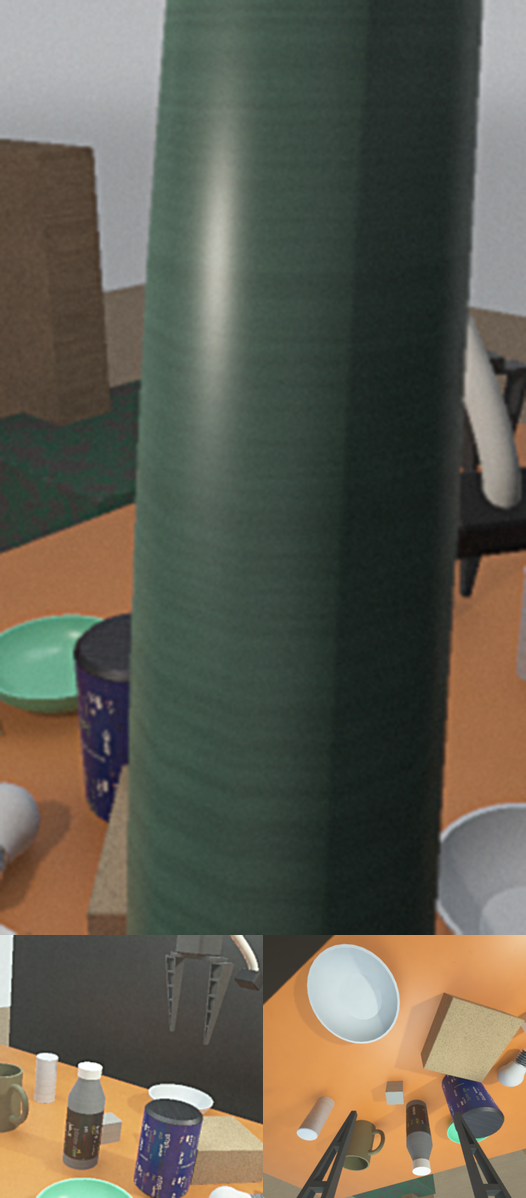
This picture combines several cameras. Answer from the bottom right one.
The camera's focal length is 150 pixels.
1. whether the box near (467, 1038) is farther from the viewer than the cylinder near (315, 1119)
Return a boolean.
false
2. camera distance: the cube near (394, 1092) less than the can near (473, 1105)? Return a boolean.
false
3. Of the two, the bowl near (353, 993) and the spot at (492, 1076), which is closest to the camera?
the bowl near (353, 993)
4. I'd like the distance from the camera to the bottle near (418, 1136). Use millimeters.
270 millimeters
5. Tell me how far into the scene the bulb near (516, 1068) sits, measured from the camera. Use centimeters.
25.4 centimeters
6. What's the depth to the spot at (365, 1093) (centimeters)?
34.7 centimeters
